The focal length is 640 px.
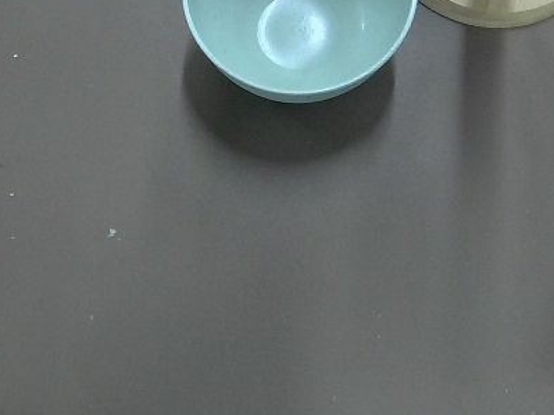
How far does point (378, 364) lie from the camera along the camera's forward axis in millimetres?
374

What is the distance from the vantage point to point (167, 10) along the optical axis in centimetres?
42.6

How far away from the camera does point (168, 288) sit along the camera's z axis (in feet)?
1.270

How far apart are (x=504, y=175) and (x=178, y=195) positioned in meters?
0.202

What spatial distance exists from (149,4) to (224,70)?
10.7 cm

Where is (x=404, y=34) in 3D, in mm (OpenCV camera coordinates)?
(71, -96, 357)

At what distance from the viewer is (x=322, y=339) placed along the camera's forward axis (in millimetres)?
378

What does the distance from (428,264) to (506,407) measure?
9.1 centimetres

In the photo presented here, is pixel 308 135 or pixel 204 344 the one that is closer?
pixel 204 344

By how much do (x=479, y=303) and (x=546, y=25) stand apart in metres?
0.187

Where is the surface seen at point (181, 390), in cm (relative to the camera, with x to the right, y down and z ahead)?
(-5.6, 10.7, 37.4)

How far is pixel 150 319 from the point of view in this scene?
1.257 ft

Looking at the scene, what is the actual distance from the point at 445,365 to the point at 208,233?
0.160 metres

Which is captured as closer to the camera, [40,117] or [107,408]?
[107,408]

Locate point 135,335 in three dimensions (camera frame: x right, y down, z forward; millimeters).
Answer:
(-84, 76, 382)

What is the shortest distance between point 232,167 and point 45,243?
12.5cm

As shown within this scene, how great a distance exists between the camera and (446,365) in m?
0.373

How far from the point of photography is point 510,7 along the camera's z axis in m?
0.410

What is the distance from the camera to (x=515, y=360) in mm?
373

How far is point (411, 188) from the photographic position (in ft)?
1.300
